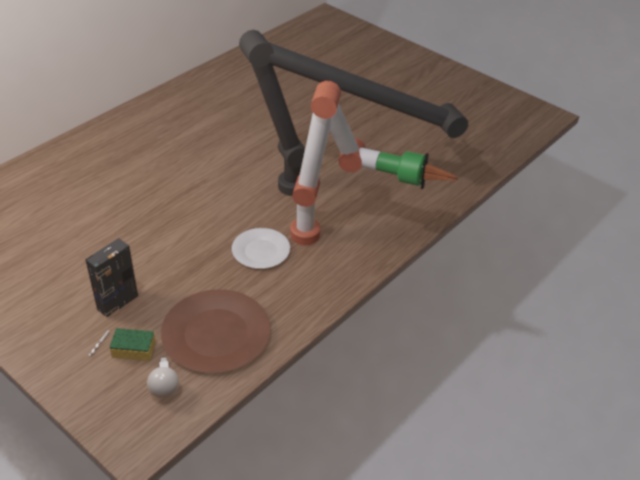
Input: whats closer to the camera the surface at (419, 126) or the plate seen at (260, 248)
Reply in plain English.
Output: From the camera's viewpoint, the closer of the surface at (419, 126) and the plate seen at (260, 248) is the plate seen at (260, 248).
Input: Tell me if the surface at (177, 249) is nearer to the camera than 20 feet.
Output: yes
Input: Quick one: depth of the box seen at (112, 277) in feet? Round it. Reply in plain English.
Output: From the lens, the box seen at (112, 277) is about 6 feet away.
